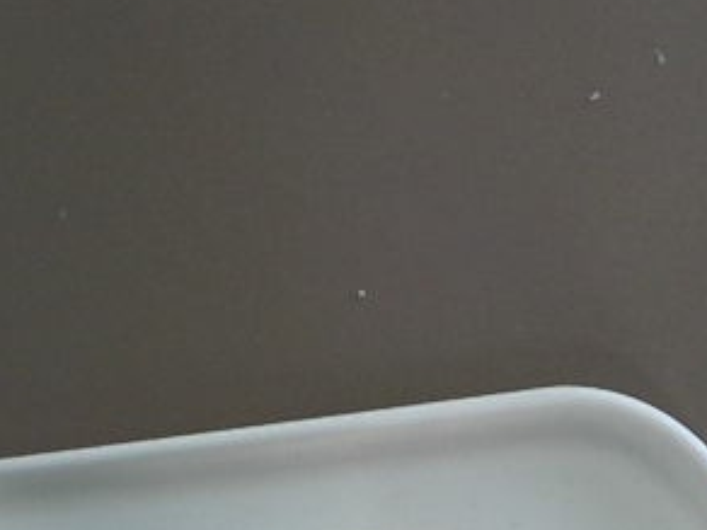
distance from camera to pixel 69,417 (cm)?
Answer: 24.3 cm
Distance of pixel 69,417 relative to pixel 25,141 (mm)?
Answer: 60 mm
